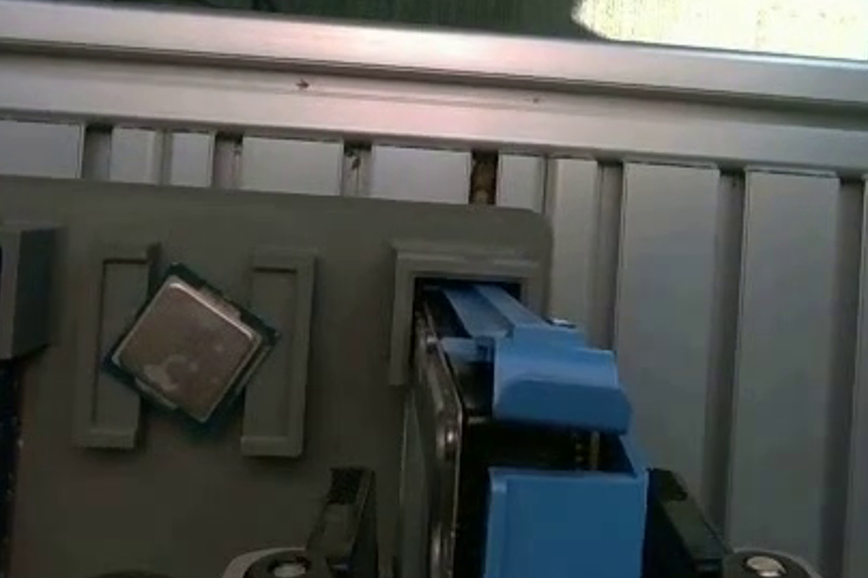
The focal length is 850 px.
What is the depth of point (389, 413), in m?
0.253
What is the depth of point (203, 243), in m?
0.249
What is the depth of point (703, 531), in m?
0.117
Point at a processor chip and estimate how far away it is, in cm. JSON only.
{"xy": [190, 353], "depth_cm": 24.0}
